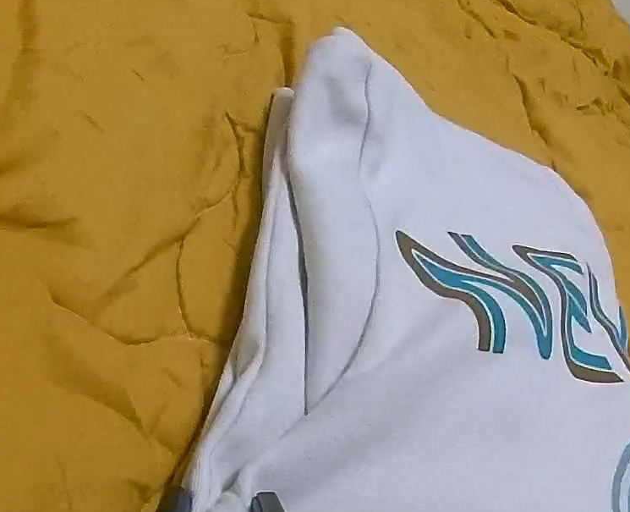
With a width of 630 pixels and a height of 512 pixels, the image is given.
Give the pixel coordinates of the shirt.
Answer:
(435, 343)

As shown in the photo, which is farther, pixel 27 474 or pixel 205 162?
pixel 205 162

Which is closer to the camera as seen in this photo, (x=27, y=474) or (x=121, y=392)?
(x=27, y=474)

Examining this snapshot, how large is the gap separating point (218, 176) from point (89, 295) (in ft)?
0.30

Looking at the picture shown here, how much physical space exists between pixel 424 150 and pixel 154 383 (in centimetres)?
17.9

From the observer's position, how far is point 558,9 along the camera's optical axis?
1.18m

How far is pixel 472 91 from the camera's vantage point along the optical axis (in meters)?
0.56

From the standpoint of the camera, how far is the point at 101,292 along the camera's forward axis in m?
0.17

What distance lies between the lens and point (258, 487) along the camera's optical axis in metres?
0.14

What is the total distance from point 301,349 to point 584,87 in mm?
941

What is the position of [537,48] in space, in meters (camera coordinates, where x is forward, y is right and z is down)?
(0.919, 0.356, -0.333)

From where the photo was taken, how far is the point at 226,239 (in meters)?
0.23

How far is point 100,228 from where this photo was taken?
0.19 meters

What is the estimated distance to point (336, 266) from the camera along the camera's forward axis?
198mm

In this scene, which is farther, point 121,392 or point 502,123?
point 502,123

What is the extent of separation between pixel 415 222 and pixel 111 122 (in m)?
0.12

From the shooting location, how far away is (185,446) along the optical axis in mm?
159

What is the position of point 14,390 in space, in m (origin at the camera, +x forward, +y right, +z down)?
(0.136, -0.072, 0.031)
